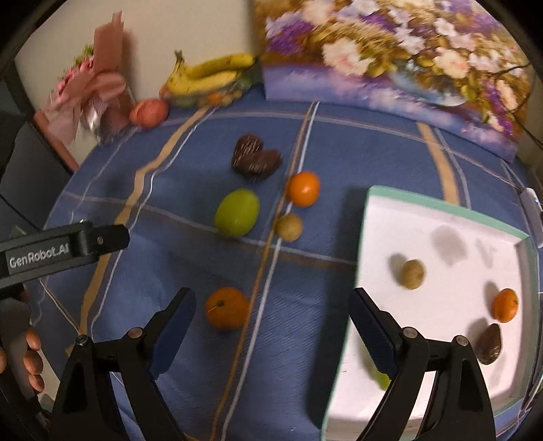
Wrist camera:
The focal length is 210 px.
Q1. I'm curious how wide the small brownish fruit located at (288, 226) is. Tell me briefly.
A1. Best guess: 0.025 metres.

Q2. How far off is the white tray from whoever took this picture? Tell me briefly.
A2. Somewhere near 0.162 metres.

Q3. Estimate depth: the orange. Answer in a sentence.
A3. I'd estimate 0.150 metres.

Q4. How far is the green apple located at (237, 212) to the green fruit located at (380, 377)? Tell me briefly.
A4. approx 0.194 metres

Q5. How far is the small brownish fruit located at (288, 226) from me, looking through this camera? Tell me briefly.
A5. 0.185 metres.

